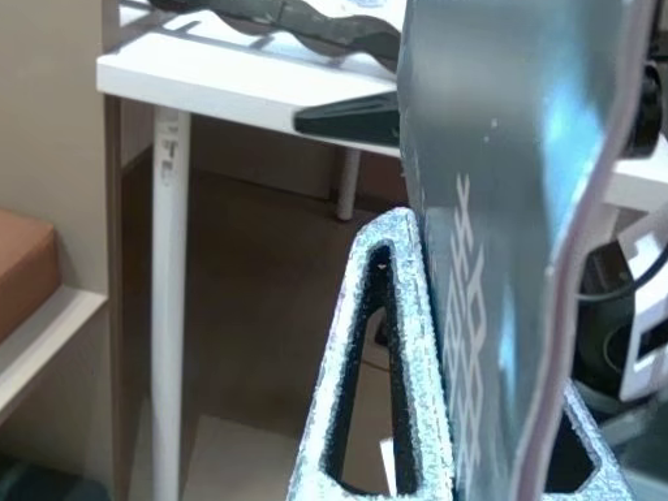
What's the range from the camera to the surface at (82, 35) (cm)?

88

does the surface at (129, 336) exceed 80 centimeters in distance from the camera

yes

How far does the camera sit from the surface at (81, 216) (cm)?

99

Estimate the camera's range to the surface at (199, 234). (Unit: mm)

1947

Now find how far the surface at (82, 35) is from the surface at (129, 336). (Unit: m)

0.42

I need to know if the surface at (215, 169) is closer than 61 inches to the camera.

no

